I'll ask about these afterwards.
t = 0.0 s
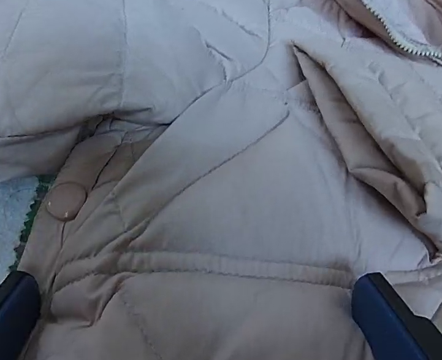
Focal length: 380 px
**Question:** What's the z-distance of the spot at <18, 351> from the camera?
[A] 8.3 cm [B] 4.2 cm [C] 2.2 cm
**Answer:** A

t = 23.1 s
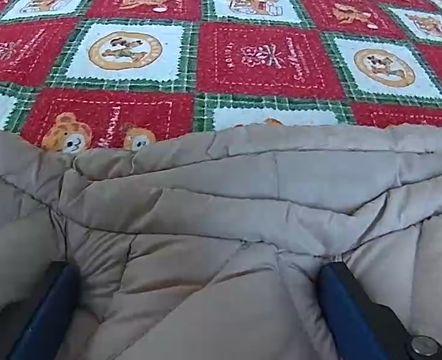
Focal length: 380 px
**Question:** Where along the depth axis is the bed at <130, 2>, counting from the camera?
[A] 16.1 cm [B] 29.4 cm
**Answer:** B

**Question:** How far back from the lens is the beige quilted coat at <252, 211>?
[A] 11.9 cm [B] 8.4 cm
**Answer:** A

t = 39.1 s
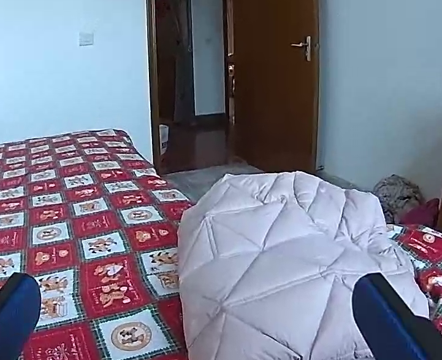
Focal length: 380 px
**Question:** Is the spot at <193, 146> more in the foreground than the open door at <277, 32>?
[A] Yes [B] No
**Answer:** B

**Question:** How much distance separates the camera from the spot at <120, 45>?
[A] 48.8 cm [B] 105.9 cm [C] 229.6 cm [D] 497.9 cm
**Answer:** C

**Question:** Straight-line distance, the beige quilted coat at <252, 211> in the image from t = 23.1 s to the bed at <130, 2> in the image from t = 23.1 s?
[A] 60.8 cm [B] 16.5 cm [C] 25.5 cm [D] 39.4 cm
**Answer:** C

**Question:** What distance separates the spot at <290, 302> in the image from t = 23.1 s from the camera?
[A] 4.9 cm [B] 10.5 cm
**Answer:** B

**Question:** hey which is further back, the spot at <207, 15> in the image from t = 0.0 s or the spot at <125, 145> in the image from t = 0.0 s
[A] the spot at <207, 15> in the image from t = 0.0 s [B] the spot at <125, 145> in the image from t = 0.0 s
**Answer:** A

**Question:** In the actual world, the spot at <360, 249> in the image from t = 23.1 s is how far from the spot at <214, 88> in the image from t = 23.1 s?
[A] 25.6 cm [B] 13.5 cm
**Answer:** B

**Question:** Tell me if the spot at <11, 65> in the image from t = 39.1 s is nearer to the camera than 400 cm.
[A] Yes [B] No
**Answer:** A

